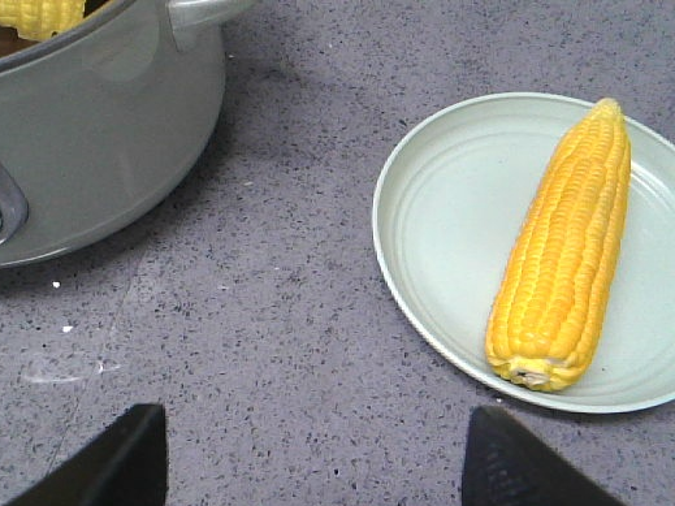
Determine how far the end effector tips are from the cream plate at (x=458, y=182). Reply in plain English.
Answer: From the fingertips, the distance to the cream plate at (x=458, y=182) comes to 28.2cm.
